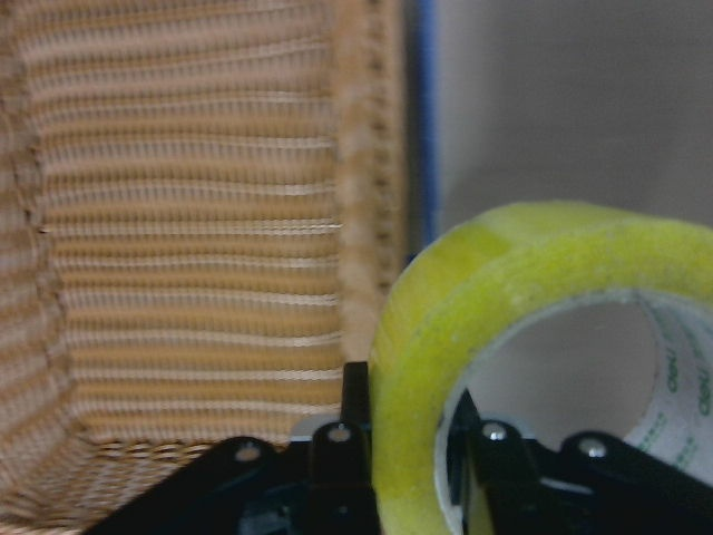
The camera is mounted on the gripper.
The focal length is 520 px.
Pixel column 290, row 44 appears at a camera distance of 26.7cm.
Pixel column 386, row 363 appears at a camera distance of 12.8cm.
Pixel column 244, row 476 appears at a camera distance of 10.0cm.
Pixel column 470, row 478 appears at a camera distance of 10.9cm.
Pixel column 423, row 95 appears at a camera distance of 27.2cm.
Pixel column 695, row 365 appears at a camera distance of 15.7cm.
